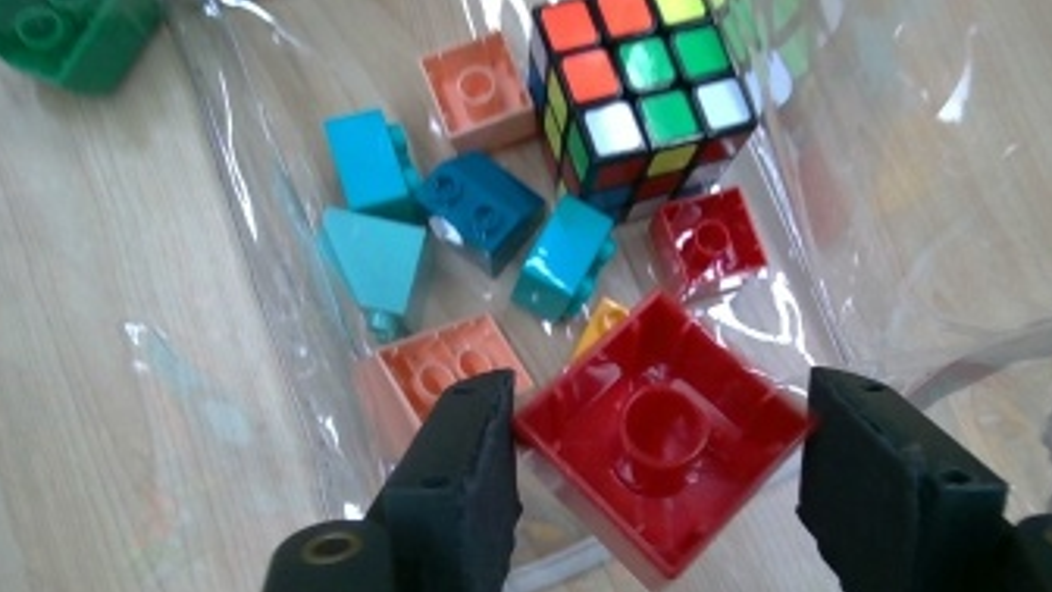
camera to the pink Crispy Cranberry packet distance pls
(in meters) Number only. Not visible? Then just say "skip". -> skip
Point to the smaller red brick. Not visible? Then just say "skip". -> (706,239)
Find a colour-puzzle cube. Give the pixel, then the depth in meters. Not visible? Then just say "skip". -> (640,83), 0.206m
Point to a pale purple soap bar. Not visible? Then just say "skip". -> skip
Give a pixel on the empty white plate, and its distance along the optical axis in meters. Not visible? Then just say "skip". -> skip
